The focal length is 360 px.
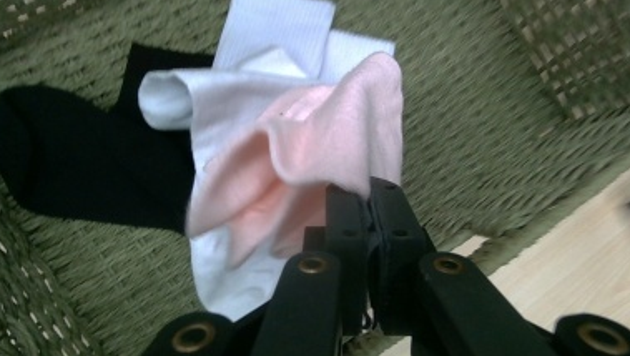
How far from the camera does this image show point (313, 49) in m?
0.243

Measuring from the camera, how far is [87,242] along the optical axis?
23.6 centimetres

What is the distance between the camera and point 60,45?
0.788 feet

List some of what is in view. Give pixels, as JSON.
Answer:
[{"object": "pink sock", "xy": [306, 163]}]

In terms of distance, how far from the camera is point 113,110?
0.766ft

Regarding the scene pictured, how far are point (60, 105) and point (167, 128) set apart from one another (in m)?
0.060

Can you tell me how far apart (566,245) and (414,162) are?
14.8 cm

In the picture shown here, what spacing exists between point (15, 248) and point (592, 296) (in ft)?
1.354

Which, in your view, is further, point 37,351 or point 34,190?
point 34,190

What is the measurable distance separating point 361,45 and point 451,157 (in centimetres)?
10.5

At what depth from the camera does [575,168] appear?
181 mm

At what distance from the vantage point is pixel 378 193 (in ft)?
0.344

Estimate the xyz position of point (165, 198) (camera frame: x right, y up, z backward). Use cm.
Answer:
(-8.7, -1.2, -21.3)

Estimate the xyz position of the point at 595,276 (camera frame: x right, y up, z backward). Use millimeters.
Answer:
(233, -82, -287)

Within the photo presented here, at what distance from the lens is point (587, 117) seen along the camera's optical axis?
0.253 m

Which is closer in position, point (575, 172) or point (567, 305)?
point (575, 172)

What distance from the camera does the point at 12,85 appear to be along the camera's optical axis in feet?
0.772

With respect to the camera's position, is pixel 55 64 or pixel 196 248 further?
pixel 55 64
